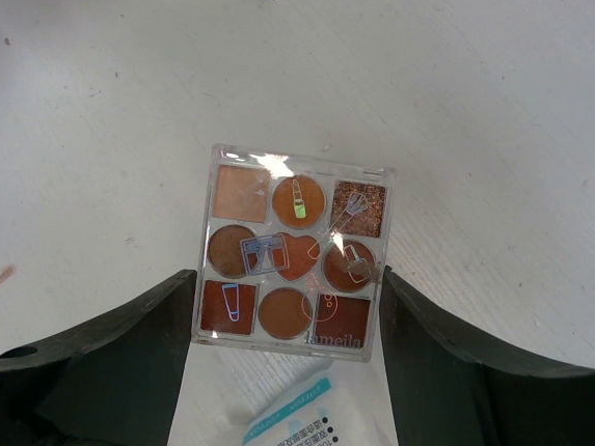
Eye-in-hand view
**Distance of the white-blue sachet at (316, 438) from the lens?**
approx. 0.210 metres

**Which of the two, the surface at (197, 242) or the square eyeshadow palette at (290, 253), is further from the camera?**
the surface at (197, 242)

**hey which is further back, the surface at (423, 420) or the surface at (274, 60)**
the surface at (274, 60)

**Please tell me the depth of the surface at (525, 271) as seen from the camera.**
approx. 0.236 metres

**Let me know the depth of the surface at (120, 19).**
approx. 0.316 metres

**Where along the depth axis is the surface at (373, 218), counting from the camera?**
approx. 0.145 metres

